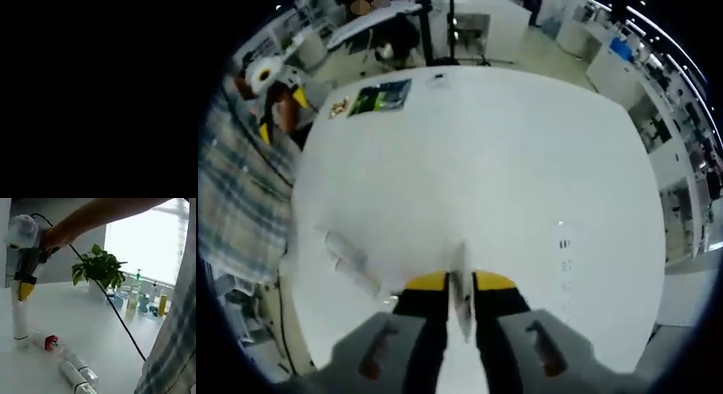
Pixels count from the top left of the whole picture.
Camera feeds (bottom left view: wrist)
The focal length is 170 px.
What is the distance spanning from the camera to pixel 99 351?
1.573 ft

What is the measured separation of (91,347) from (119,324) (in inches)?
11.41

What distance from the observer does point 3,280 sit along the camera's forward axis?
8.938ft

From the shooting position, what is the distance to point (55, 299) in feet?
3.232

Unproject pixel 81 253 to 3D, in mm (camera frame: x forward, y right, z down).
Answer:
(2845, -243, -730)

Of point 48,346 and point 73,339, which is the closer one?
point 48,346

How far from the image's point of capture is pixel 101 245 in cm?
270.5

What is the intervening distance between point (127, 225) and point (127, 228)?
0.144 feet

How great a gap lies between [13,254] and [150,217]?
8.963 ft

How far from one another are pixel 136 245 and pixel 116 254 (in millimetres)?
359

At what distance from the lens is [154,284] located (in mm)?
1630

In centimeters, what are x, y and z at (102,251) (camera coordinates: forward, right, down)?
(128.4, 4.9, -34.0)

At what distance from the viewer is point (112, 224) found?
262.8 centimetres

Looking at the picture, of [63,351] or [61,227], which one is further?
[63,351]

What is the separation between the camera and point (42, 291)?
1189 mm

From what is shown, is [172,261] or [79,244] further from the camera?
[79,244]

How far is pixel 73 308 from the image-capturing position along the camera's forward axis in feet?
2.807
